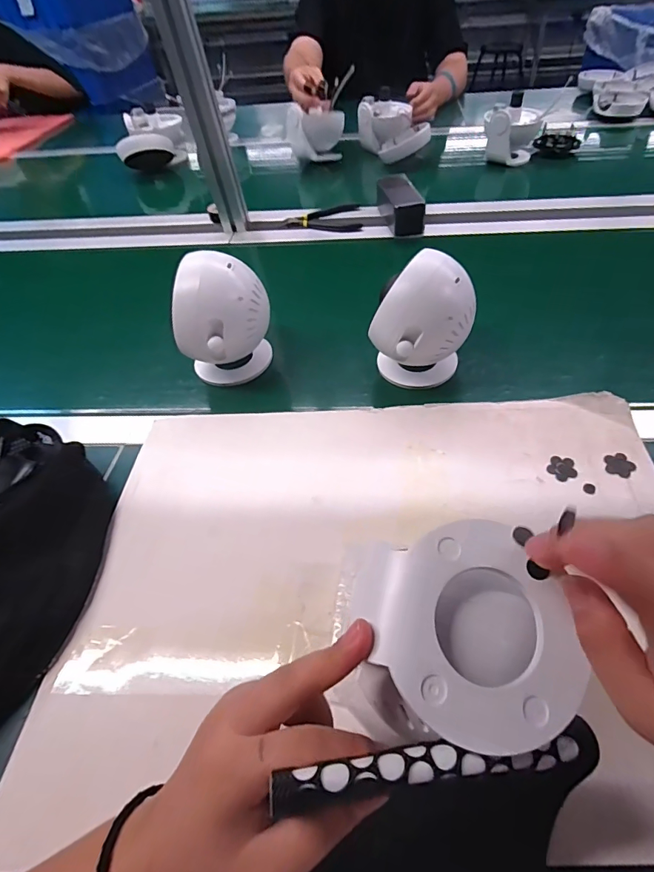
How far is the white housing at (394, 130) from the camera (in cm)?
92.7
